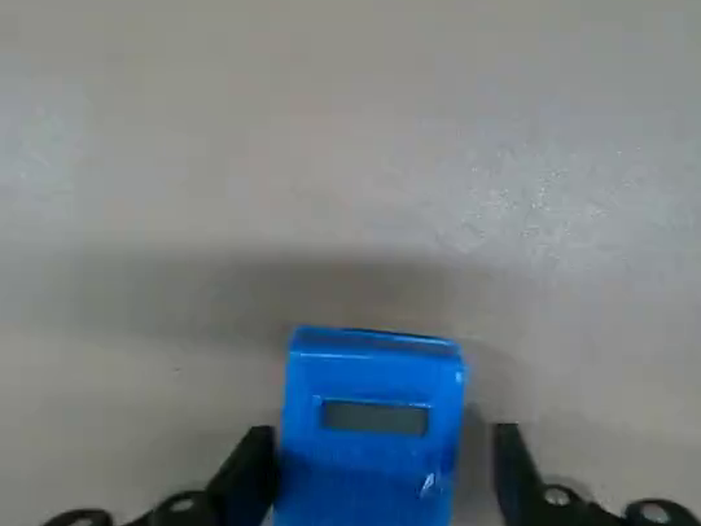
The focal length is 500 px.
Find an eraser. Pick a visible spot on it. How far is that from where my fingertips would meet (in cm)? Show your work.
Where the fingertips would meet: pixel (388, 438), depth ~ 15.6 cm
Eraser: pixel (369, 429), depth ~ 13.8 cm
Ahead = object depth - fingertip depth = 13.8 - 15.6 = -1.8 cm
Right of the fingertips ~ -0.4 cm
Down from the fingertips ~ -0.9 cm
Straight-line distance = sqrt(ahead**2 + right**2 + down**2) = sqrt((-1.8)**2 + (-0.4)**2 + (-0.9)**2) = 2.1 cm
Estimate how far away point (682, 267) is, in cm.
17.2
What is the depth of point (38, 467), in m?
0.18
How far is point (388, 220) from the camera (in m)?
0.17
